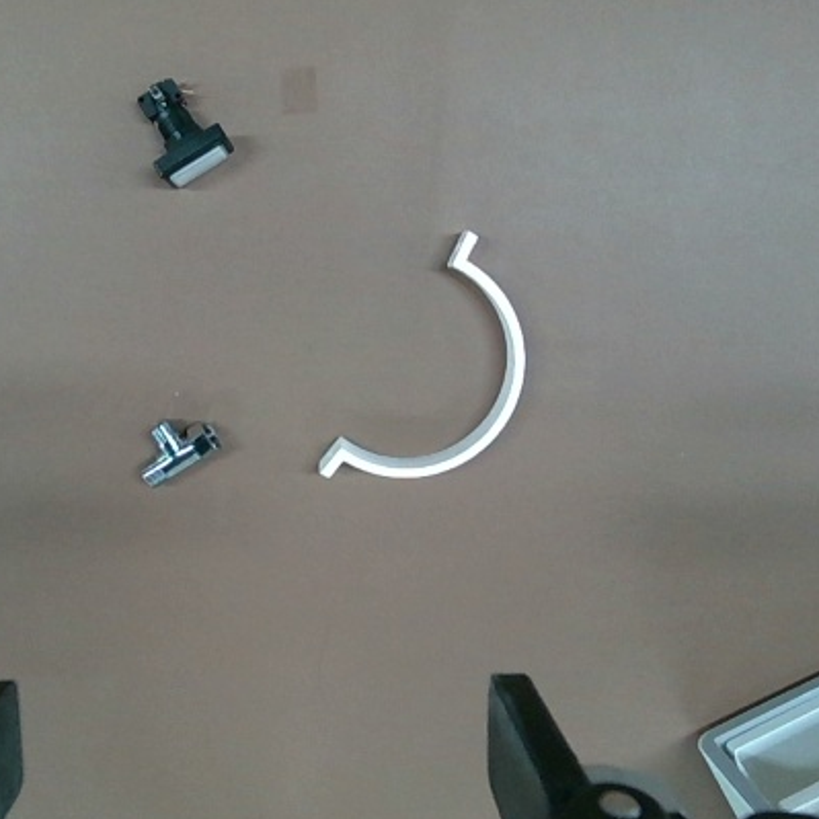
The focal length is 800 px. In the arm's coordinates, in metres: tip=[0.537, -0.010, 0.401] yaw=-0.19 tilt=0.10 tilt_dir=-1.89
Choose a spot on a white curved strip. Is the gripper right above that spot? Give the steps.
White curved strip: at (345, 452)
Where the gripper would land: (300, 377)
Error right in the picture ≈ 0.031 m
Error up in the picture ≈ -0.053 m
Picture right, in the arm's axes = (cos(yaw), sin(yaw)) = (cos(-0.19), sin(-0.19)) = (0.982, -0.189)
Picture up, in the arm's axes = (-sin(yaw), cos(yaw)) = (0.189, 0.982)
Move = error right × picture right + error up × picture up = 0.031 × (0.982, -0.189) + (-0.053) × (0.189, 0.982) = (0.020, -0.058) m
Goal = tip + move = (0.537, -0.010) + (0.020, -0.058) = (0.557, -0.068) m
Distance to move = √(0.020² + (-0.058)²) = 0.061 m
Lined up (within 0.02 m)? 0.061 ≥ 0.02, so no
